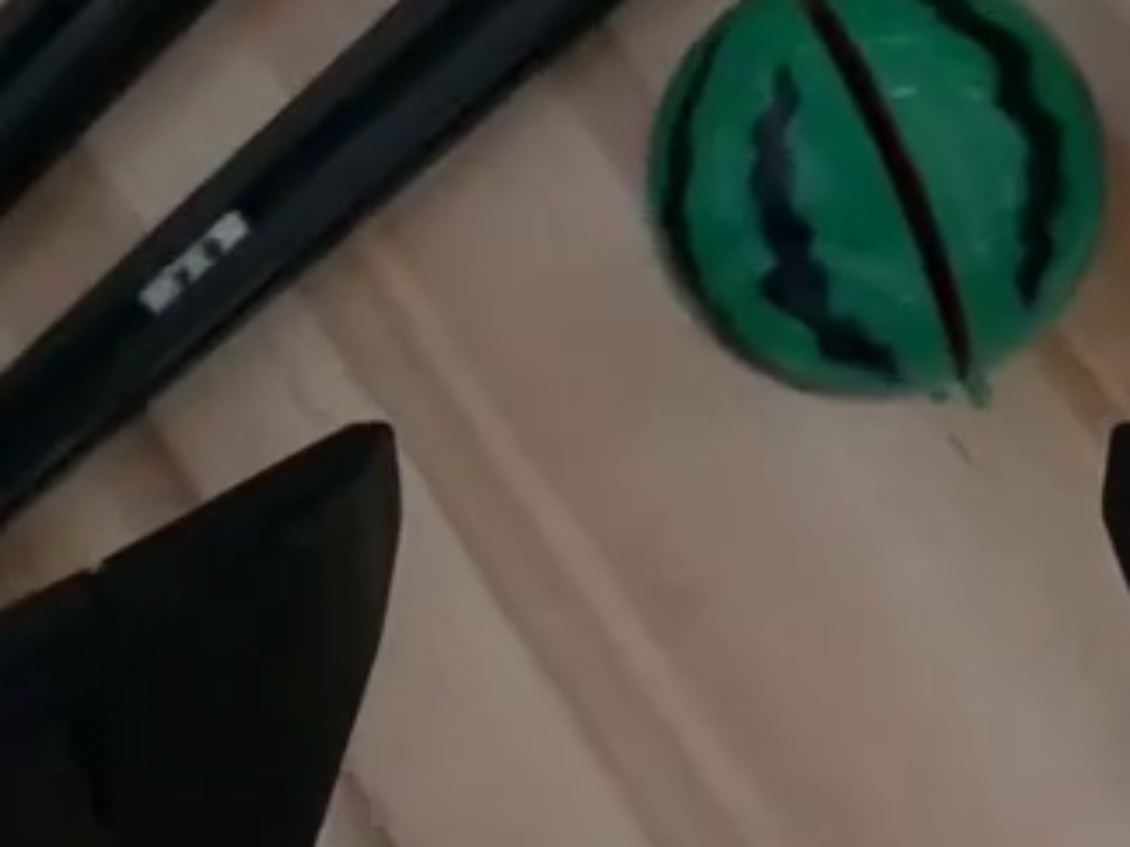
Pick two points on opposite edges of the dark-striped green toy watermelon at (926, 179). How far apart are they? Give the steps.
True size ≈ 5.9 cm
Edges: (651, 172), (1099, 184)
Size in the image = √((1099 − 651)² + (184 − 172)²) = 448 px
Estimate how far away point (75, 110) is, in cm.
23.2
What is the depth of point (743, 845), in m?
0.22
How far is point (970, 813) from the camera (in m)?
0.20
